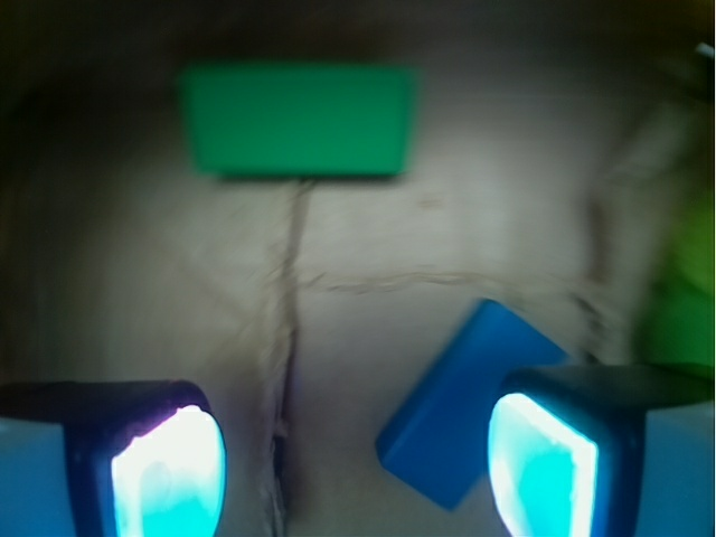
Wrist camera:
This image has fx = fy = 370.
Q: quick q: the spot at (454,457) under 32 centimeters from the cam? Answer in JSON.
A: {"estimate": true}
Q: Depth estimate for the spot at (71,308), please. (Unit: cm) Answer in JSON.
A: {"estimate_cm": 14.5}
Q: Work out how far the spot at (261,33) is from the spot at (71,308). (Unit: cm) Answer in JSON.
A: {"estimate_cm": 13.2}
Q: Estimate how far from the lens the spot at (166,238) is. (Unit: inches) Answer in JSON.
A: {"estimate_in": 5.7}
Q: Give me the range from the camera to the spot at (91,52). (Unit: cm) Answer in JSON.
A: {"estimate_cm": 12.2}
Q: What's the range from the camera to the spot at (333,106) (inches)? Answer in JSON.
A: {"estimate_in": 4.7}
